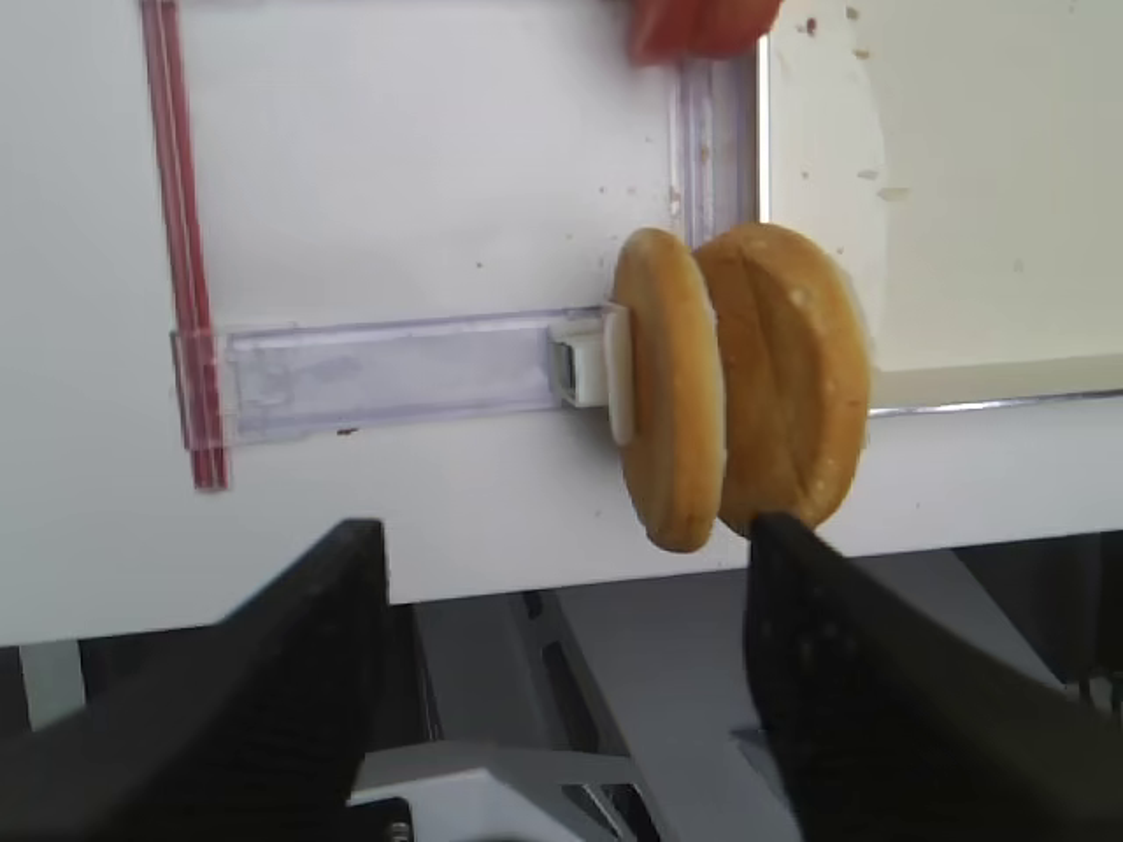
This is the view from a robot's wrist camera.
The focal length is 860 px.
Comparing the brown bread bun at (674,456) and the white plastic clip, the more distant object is the white plastic clip.
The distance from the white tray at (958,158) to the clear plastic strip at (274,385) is 250mm.
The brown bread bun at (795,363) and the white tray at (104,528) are 226mm apart.
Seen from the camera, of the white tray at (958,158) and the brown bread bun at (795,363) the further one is the white tray.
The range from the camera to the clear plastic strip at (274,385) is 285mm.
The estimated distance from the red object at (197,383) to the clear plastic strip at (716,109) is 196mm.
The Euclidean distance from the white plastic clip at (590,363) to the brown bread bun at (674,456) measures 52mm.
